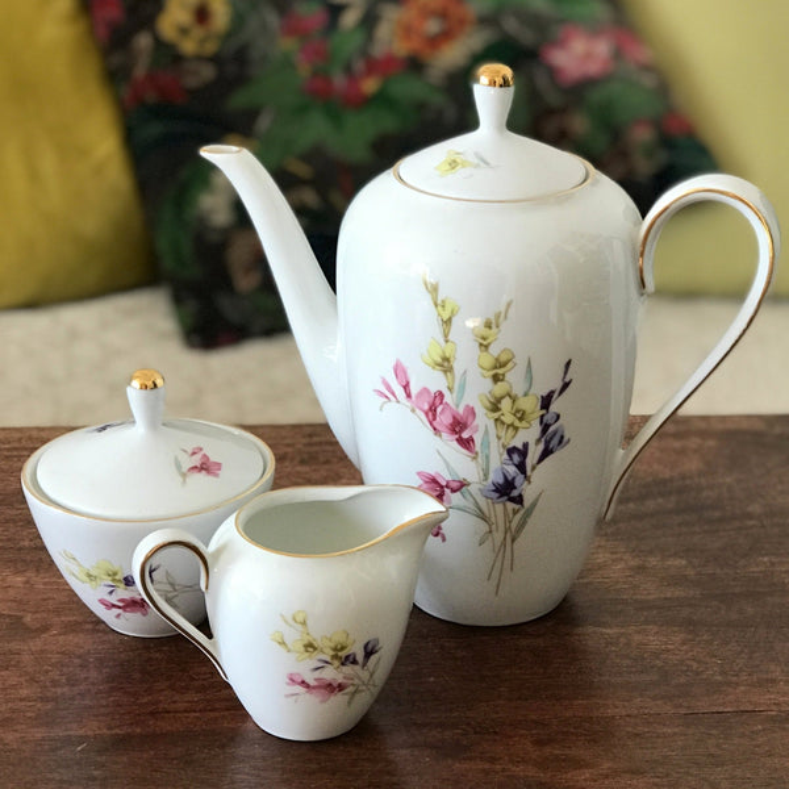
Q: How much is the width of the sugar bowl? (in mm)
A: 91
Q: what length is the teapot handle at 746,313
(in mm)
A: 150
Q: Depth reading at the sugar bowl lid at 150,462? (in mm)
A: 825
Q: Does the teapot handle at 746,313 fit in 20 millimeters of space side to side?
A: Nope
